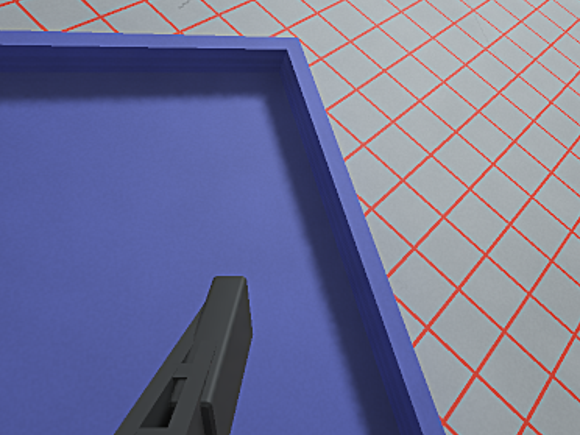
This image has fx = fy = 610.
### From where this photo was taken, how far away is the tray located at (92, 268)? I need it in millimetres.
Depth: 141 mm.

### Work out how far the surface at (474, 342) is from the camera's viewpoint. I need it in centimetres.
Estimated at 15.9 cm.

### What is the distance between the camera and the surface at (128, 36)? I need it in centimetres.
That's 16.5 cm.

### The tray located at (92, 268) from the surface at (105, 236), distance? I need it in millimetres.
It comes to 8 mm.

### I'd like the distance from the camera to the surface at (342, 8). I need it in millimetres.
Roughly 217 mm.

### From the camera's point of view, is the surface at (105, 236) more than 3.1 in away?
Yes

